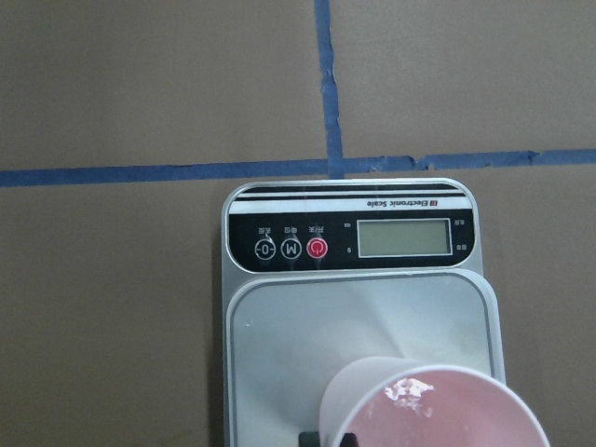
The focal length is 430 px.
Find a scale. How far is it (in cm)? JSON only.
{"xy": [345, 272], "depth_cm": 24.4}
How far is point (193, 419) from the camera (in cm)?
24.9
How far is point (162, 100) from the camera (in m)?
0.270
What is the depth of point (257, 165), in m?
0.269
